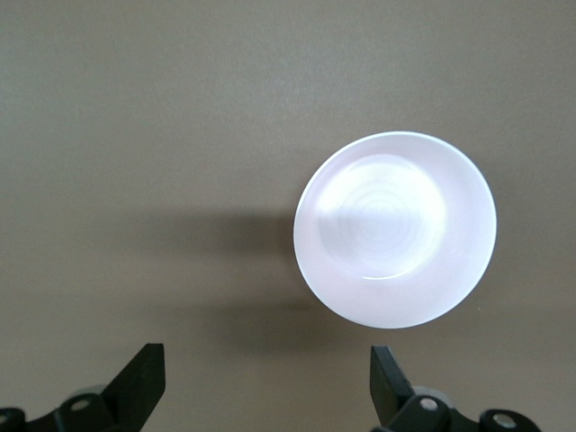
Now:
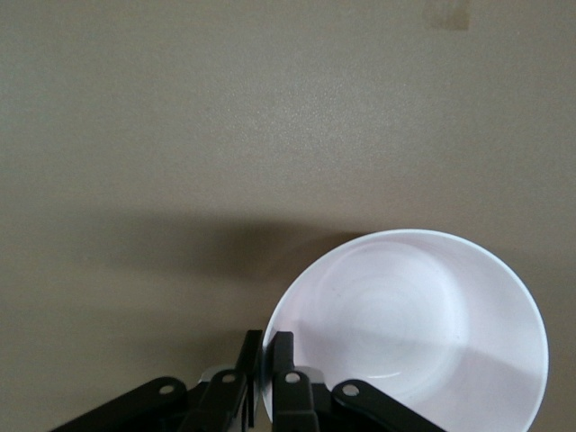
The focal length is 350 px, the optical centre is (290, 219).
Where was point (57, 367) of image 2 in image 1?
[152, 261]
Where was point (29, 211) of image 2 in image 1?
[123, 144]
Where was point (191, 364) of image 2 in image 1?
[251, 251]
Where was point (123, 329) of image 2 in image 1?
[199, 228]
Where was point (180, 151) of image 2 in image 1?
[231, 87]
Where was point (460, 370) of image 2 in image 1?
[453, 232]
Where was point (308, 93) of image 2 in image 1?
[323, 33]
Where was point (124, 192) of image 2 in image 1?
[192, 122]
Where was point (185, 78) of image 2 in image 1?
[231, 31]
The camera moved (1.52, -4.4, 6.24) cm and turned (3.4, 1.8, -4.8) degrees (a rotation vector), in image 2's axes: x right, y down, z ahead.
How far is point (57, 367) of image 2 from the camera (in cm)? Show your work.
Same point in image 1: (152, 261)
Lens distortion: small
Corrected for the turn = (152, 261) rotated by (-3.4, -1.8, 4.8) degrees = (134, 270)
Shift in y = 270 − 367 = -97 px
Pixels from centre = 270 − 219 = 51 px
Depth = (focal length × move down − pixels from centre × move ahead) / shift = (350 × (-4.4) − 51 × 6.24) / (-97) = (-1540 − 318.24) / (-97) = -1858.24 / (-97) = 19.2 cm
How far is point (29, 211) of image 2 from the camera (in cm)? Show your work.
Same point in image 1: (123, 144)
Lens distortion: small
Corrected for the turn = (123, 144) rotated by (-3.4, -1.8, 4.8) degrees = (117, 150)
Shift in x = 117 − 29 = 88 px
Pixels from centre = 117 − 290 = -173 px
Depth = (focal length × move right − pixels from centre × move ahead) / shift = (350 × 1.52 − (-173) × 6.24) / 88 = (532 − (-1079.52)) / 88 = 1611.52 / 88 = 18.3 cm
